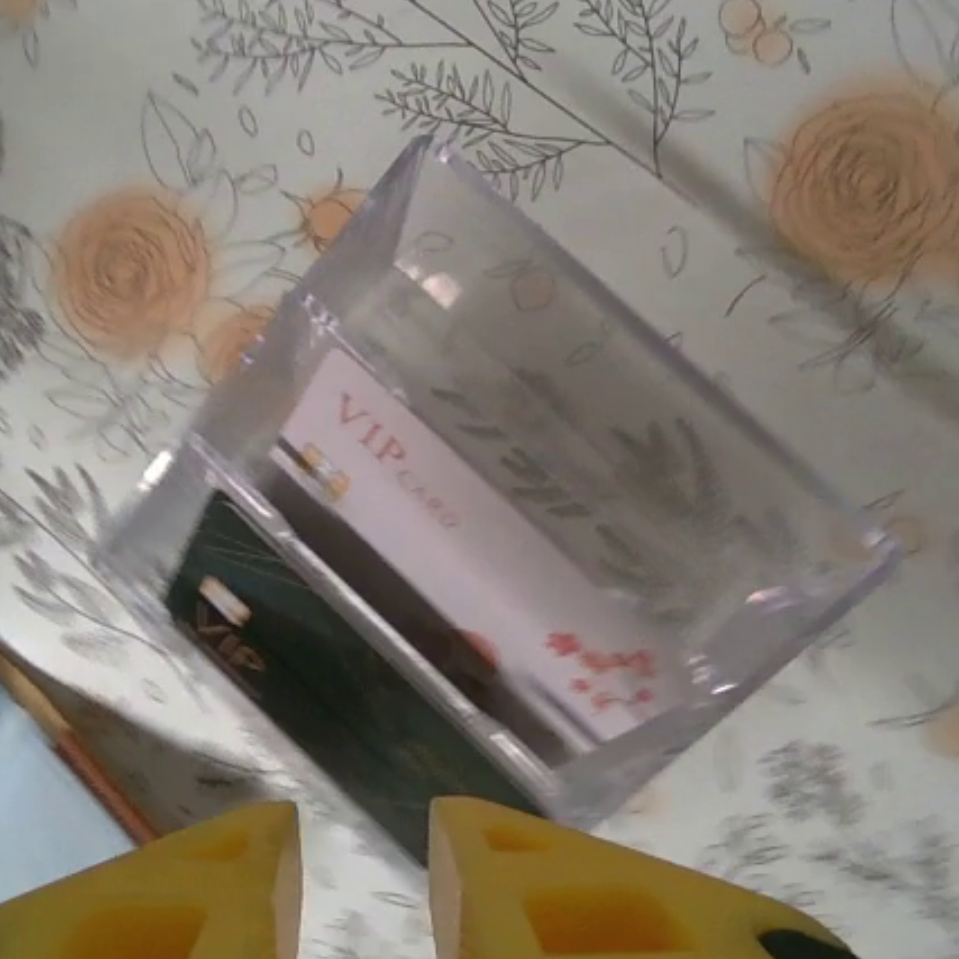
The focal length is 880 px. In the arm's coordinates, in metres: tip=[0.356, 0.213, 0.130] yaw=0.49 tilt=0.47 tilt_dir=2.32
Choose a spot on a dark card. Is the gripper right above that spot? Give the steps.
Dark card: at (329, 674)
Going straight down, the gripper lands at: (410, 699)
Error right in the image ~ -0.016 m
Error up in the image ~ 0.003 m
Image right, in the arm's axes = (cos(yaw), sin(yaw)) = (cos(0.49), sin(0.49)) = (0.882, 0.471)
Image up, in the arm's axes = (-sin(yaw), cos(yaw)) = (-0.471, 0.882)
Move = error right * image right + error up * image up = -0.016 * (0.882, 0.471) + 0.003 * (-0.471, 0.882) = (-0.016, -0.005) m
Target = tip + move = (0.356, 0.213) + (-0.016, -0.005) = (0.340, 0.208) m
Length of the move = sqrt((-0.016)**2 + (-0.005)**2) = 0.017 m
Lined up (within 0.02 m)? 0.017 < 0.02, so yes
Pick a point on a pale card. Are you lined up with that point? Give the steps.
Pale card: at (483, 560)
Going straight down, the gripper lands at: (410, 699)
Error right in the image ~ 0.014 m
Error up in the image ~ 0.026 m
Image right, in the arm's axes = (cos(yaw), sin(yaw)) = (cos(0.49), sin(0.49)) = (0.882, 0.471)
Image up, in the arm's axes = (-sin(yaw), cos(yaw)) = (-0.471, 0.882)
Move = error right * image right + error up * image up = 0.014 * (0.882, 0.471) + 0.026 * (-0.471, 0.882) = (0.000, 0.030) m
Target = tip + move = (0.356, 0.213) + (0.000, 0.030) = (0.356, 0.243) m
Length of the move = sqrt(0.000**2 + 0.030**2) = 0.030 m
Lined up (within 0.02 m)? 0.030 >= 0.02, so no
